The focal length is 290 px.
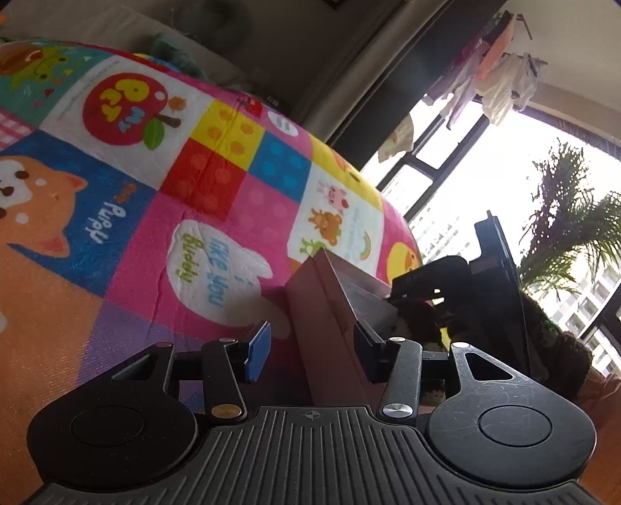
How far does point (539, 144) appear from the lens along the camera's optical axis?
1.768 metres

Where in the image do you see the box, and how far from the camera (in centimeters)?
(330, 330), 24.5 centimeters

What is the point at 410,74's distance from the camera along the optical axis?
2.923 ft

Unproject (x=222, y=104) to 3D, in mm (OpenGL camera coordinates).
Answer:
(-138, 237, -396)

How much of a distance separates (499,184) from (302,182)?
94.23 inches

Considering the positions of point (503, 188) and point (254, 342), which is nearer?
point (254, 342)

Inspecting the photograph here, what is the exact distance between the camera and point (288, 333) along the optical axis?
0.274 meters

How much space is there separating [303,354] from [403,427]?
21.3 cm

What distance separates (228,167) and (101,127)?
0.192 m

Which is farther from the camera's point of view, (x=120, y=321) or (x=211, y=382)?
(x=120, y=321)

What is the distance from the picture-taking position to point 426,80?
3.158 feet

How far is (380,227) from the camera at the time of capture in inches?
22.76

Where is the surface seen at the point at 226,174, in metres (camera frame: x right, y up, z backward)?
(-0.116, 0.112, -0.379)

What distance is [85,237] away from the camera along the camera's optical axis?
0.583ft

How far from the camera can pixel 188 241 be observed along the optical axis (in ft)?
0.919

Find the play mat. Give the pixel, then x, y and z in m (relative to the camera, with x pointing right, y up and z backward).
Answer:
[116,233], at (-0.168, 0.020, -0.210)

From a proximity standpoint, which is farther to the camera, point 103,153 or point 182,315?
point 103,153

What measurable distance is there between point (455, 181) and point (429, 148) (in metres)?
0.594

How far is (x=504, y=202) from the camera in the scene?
2039mm
